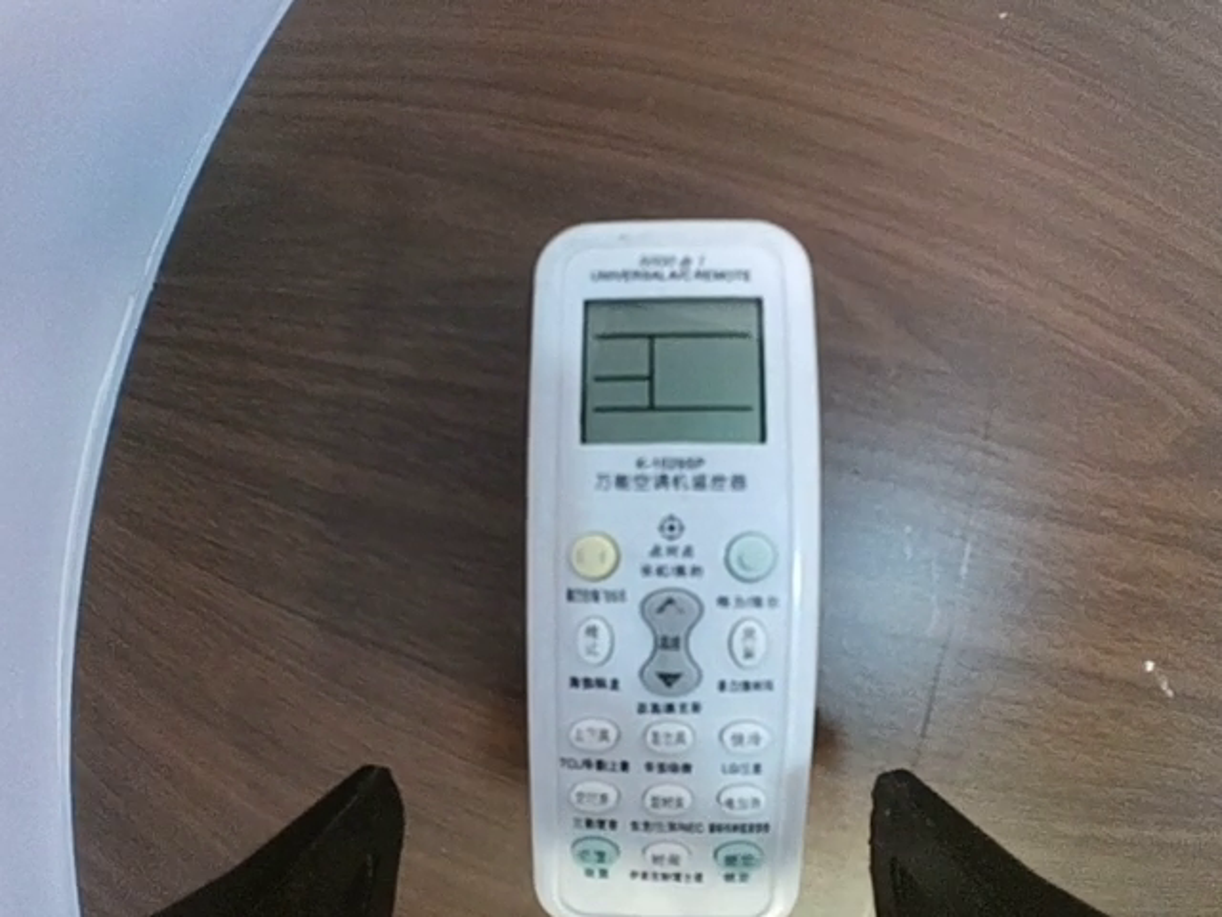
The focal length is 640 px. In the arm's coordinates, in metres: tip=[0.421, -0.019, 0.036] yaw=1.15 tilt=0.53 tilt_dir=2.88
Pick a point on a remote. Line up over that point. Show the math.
Remote: at (673, 516)
Where the gripper would land: (638, 793)
Gap right in the image ≈ 0.005 m
Gap up in the image ≈ 0.047 m
Image right, in the arm's axes = (cos(yaw), sin(yaw)) = (cos(1.15), sin(1.15)) = (0.408, 0.913)
Image up, in the arm's axes = (-sin(yaw), cos(yaw)) = (-0.913, 0.408)
Move = gap right × image right + gap up × image up = 0.005 × (0.408, 0.913) + 0.047 × (-0.913, 0.408) = (-0.041, 0.024) m
New position = tip + move = (0.421, -0.019) + (-0.041, 0.024) = (0.380, 0.005) m
Length of the move = √((-0.041)² + 0.024²) = 0.048 m
Lined up already (within 0.02 m)? 0.048 ≥ 0.02, so no
